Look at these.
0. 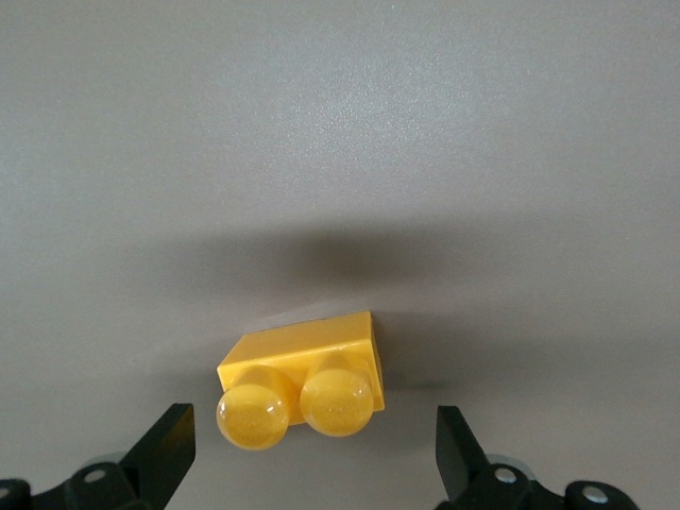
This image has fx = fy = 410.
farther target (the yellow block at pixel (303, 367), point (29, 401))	point (29, 401)
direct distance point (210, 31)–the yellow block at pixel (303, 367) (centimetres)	14.6
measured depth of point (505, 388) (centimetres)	19.8
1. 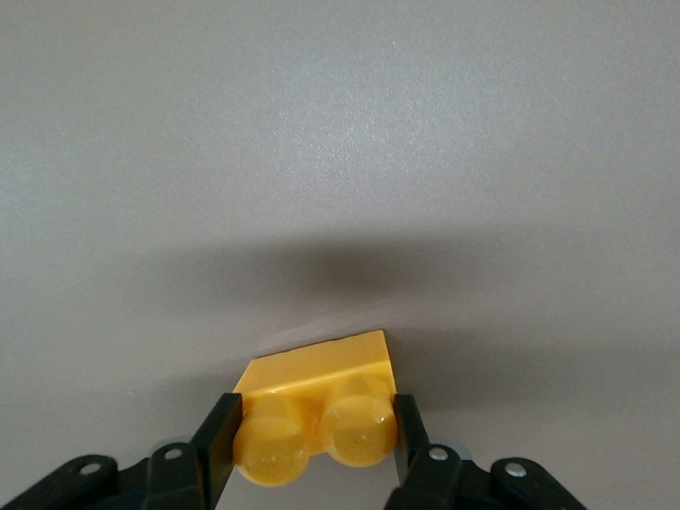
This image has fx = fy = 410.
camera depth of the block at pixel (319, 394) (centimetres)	15.5
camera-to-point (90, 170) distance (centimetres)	18.5
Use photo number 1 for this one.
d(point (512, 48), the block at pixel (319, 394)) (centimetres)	16.0
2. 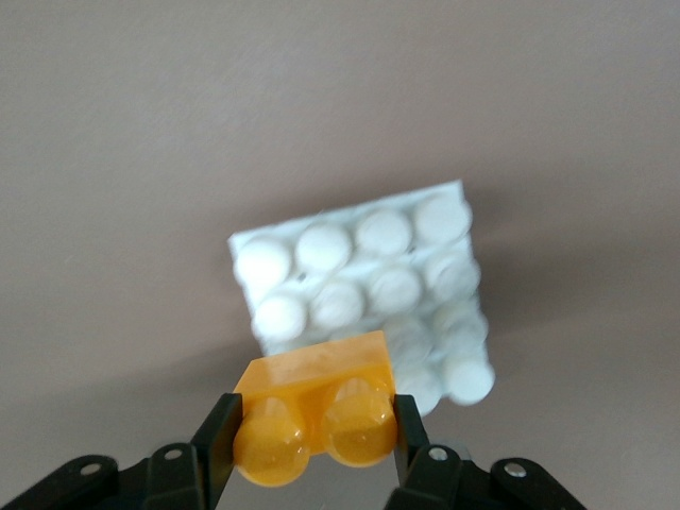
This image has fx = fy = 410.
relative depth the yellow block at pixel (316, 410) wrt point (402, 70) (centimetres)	-5.2
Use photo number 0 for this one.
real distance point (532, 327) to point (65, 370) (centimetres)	23.1
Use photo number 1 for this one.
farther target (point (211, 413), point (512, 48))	point (512, 48)
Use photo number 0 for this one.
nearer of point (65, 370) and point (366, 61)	point (366, 61)
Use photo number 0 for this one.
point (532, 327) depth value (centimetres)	19.2
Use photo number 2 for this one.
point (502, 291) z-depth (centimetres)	24.5
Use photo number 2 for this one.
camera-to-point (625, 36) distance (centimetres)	21.2
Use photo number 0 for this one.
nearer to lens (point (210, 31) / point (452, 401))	point (210, 31)
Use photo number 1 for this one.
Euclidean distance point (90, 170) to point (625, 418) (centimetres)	27.3
